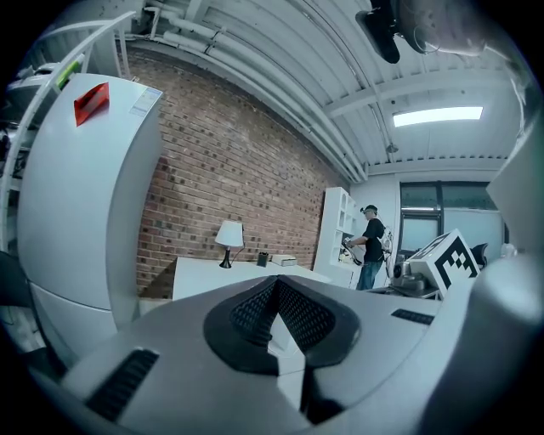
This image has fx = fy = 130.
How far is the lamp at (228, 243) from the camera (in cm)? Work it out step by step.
Physical size ≈ 16.2 cm
Opposite edges: (220, 244), (242, 243)
Apparent size = √((242 - 220)² + (244 - 243)²) = 22 px
Depth = focal length · physical size / apparent size = 130 · 16.2 / 22 = 95.7 cm
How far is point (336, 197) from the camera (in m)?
1.867
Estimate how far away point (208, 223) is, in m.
0.996
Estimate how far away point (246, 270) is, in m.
0.980
